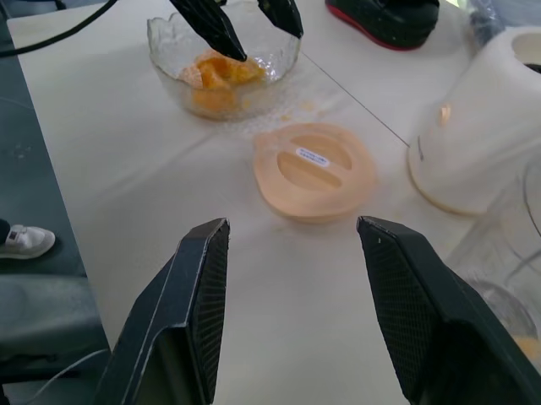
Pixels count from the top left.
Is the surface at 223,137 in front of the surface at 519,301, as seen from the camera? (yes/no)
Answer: no
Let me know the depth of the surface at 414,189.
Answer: about 0.375 m
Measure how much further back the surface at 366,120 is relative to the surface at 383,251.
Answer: about 0.360 m
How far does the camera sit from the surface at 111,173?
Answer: about 0.361 m
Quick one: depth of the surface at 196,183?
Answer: about 0.359 m
